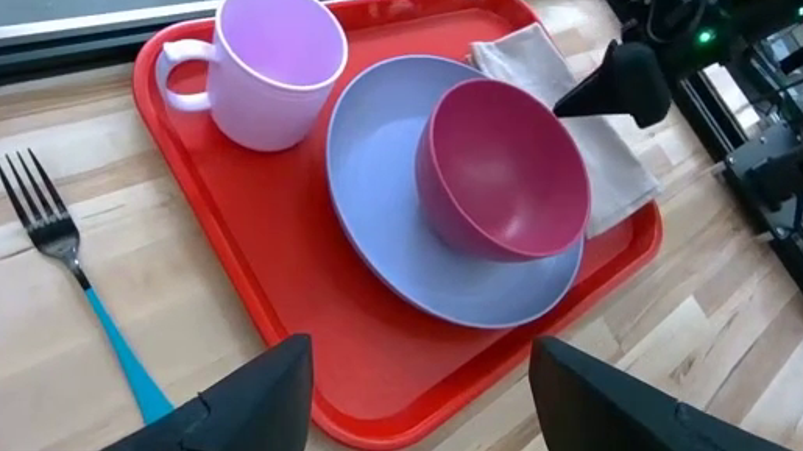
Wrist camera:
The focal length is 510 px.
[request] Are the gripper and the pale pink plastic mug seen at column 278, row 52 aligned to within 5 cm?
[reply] Nope
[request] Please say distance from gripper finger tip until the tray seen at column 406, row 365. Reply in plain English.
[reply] From the end effector fingertips to the tray seen at column 406, row 365 it is 28.4 cm.
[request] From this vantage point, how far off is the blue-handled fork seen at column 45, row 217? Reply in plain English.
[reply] The distance from the camera to the blue-handled fork seen at column 45, row 217 comes out to 31.8 cm.
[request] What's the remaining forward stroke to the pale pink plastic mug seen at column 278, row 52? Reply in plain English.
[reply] Looking down the gripper's axis, the fingertips are behind the pale pink plastic mug seen at column 278, row 52 by 31.3 cm.
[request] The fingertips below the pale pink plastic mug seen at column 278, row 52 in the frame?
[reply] Yep.
